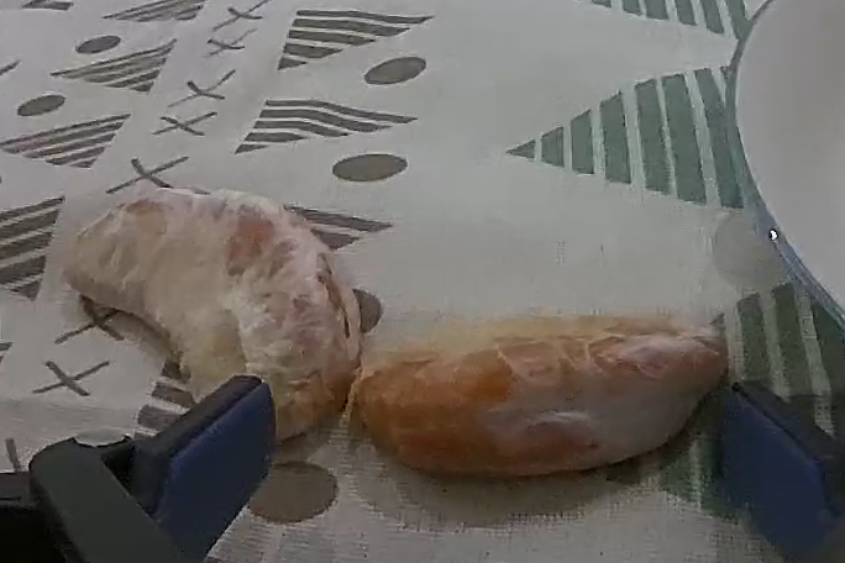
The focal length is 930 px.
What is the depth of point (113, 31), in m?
0.33
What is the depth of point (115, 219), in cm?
21.5
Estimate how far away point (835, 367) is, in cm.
16.7
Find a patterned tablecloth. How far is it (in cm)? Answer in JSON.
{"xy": [468, 50], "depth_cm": 27.5}
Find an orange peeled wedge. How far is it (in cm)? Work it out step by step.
Pixel: (542, 395)
Endpoints: (350, 415), (723, 379)
Apparent span = √((723 − 350)² + (415 − 379)²) = 375 px
Real span ≈ 6.8 cm
Distance from the camera = focal length × real span / apparent span = 930 × 6.8 / 375 = 16.9 cm
